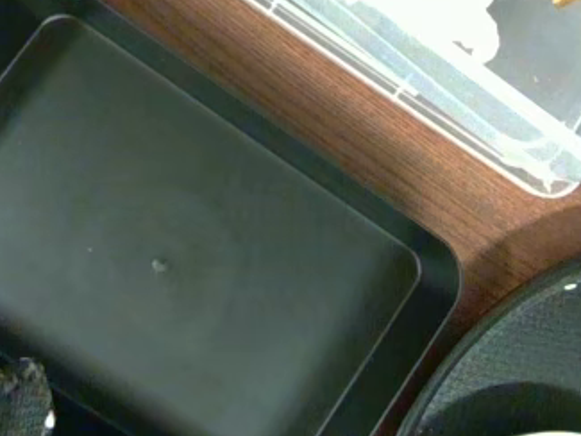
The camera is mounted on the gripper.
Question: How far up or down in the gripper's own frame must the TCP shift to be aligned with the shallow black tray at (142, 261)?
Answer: 103 mm down

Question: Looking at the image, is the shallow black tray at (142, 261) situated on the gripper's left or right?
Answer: Left

